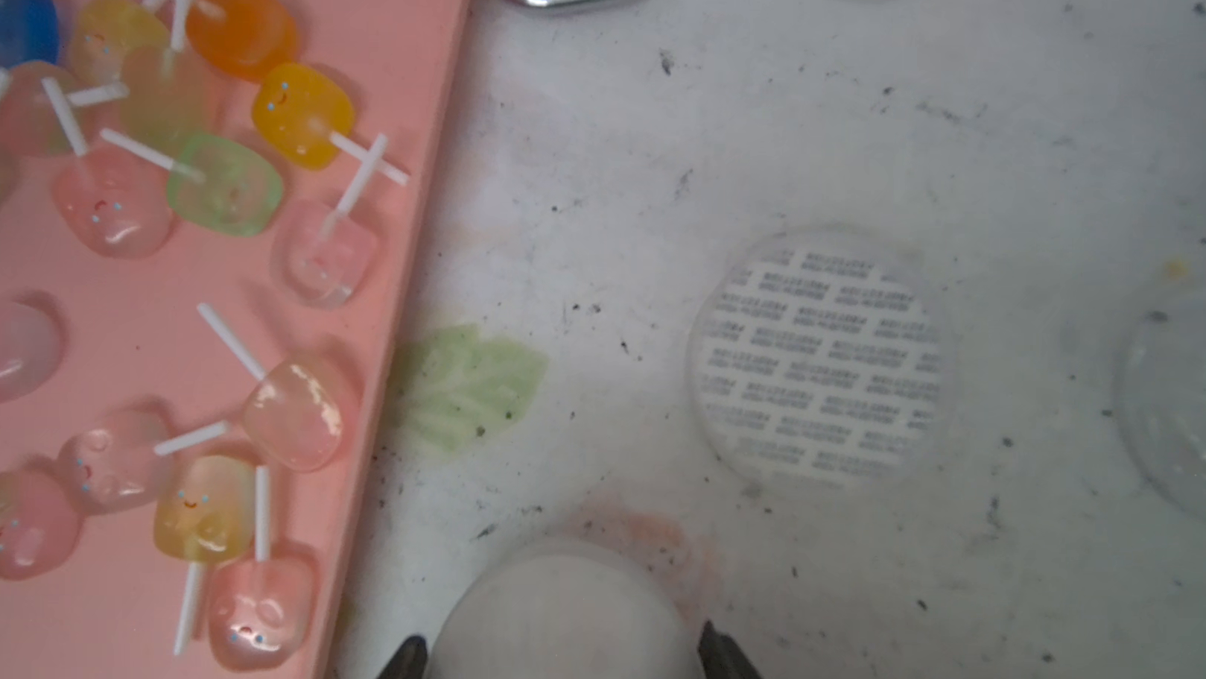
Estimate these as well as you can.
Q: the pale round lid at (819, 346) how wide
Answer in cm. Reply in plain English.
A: The estimated width of the pale round lid at (819, 346) is 5.9 cm.
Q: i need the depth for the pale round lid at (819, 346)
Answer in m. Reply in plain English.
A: The pale round lid at (819, 346) sits 0.113 m from the camera.
